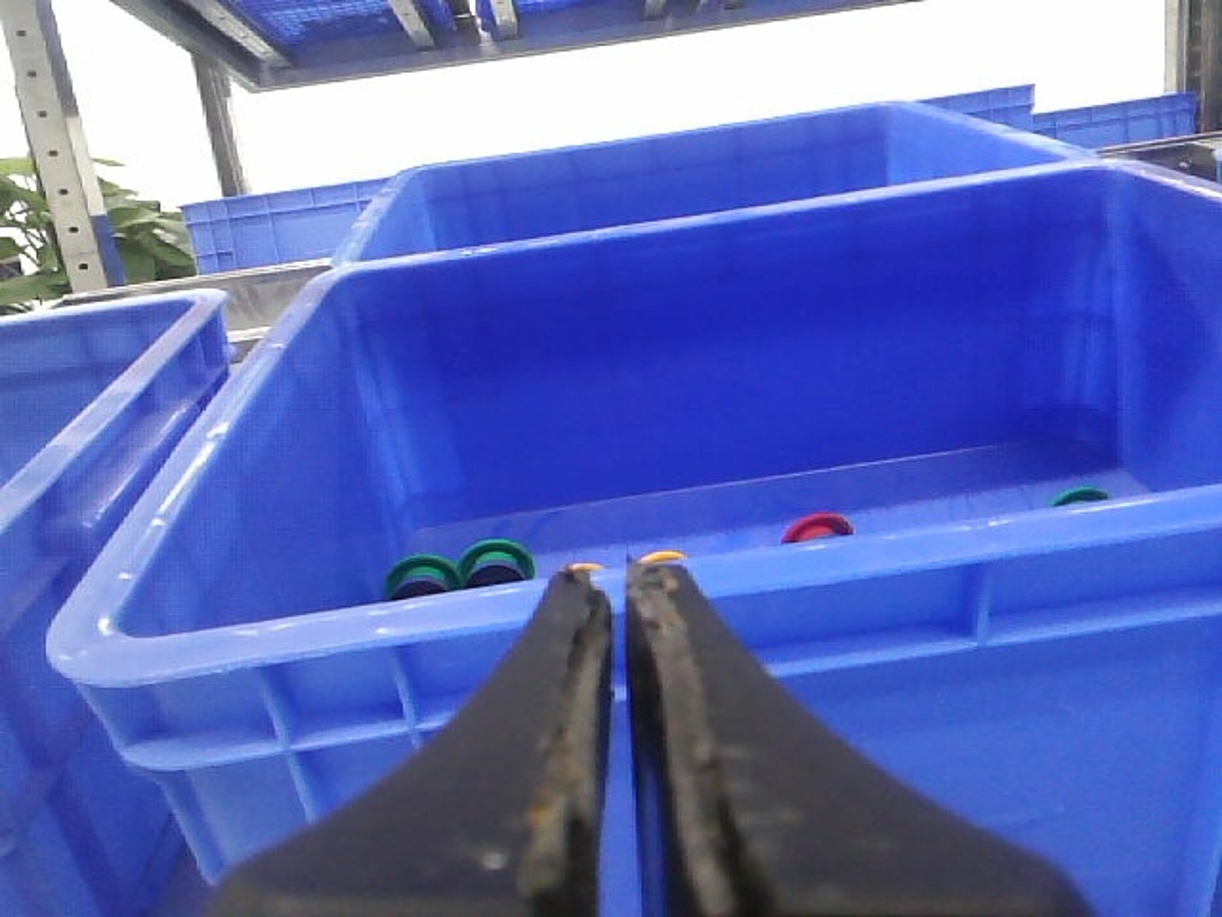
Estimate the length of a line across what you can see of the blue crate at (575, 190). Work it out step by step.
True size ≈ 43.0 cm
Edge pixels: (362, 218), (1008, 129)
Size in pixels = √((1008 − 362)² + (218 − 129)²) = 652 px
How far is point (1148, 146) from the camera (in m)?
1.205
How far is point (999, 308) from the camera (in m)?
0.519
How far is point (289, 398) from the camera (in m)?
0.379
